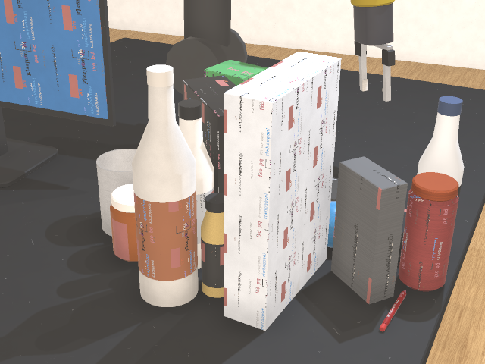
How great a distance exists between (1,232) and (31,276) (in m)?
0.138

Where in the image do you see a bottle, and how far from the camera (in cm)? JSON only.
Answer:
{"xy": [213, 246], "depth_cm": 88.5}

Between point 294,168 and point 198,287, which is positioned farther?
point 198,287

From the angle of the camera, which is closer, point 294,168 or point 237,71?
point 294,168

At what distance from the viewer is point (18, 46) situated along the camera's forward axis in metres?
1.148

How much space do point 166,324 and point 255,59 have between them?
3.725 ft

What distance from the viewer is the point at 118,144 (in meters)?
1.362

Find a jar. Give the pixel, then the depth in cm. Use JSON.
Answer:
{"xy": [428, 230], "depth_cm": 88.9}

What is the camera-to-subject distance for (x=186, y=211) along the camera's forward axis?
851mm

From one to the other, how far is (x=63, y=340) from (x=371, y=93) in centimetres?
103.0

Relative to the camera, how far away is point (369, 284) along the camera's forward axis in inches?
35.35

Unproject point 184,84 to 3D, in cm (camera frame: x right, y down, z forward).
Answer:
(-8.5, -14.2, 103.3)

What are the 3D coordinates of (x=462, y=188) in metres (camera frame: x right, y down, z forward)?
(0.375, 0.011, 1.209)

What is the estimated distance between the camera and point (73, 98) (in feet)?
3.768

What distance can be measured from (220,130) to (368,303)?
0.960 ft

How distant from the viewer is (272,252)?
820 mm

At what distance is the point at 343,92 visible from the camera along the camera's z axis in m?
1.650

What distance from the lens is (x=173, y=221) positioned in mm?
846

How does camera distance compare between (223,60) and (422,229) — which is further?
(223,60)
